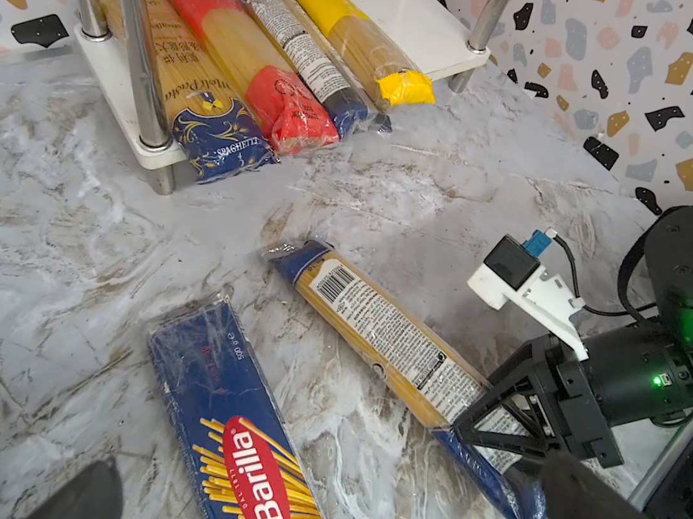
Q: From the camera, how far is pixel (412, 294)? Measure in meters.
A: The camera is 0.451 m from pixel (412, 294).
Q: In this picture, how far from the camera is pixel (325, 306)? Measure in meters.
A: Looks like 0.375 m.
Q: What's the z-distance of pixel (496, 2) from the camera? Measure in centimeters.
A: Pixel (496, 2) sits about 54.6 cm away.
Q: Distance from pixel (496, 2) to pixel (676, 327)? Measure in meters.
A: 0.457 m
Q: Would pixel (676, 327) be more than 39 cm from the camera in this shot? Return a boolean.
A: False
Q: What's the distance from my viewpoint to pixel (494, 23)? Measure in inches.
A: 22.3 in.
